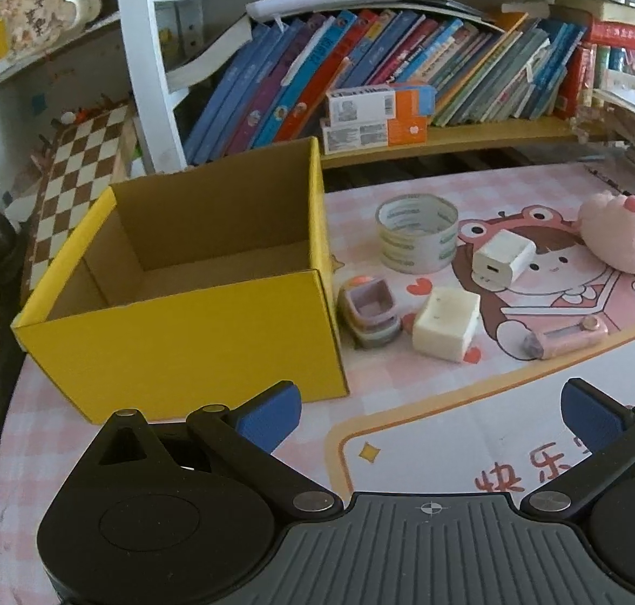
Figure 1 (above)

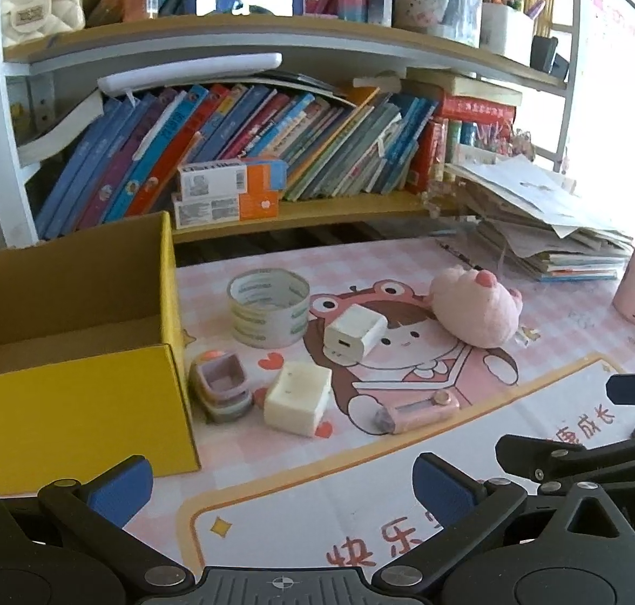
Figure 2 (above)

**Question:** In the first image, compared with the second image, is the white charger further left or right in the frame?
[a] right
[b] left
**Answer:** [a] right

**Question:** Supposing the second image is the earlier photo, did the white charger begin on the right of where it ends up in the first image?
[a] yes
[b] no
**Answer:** [b] no

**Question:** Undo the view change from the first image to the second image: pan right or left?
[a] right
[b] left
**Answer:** [b] left

